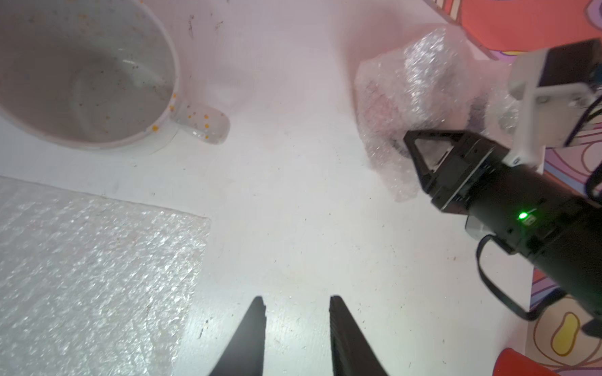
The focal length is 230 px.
| depth at the white mug near (76, 70) | 0.177m |
| dist the white mug near (76, 70) to the surface at (176, 70) | 0.119m |
| distance between the surface at (228, 157) and the surface at (237, 268) | 0.111m |
| real distance the surface at (300, 367) to the surface at (445, 87) | 0.342m |
| distance from camera to the surface at (237, 268) | 0.244m |
| measured depth of the surface at (445, 87) | 0.240m |
| the surface at (228, 157) distance to camera | 0.236m |
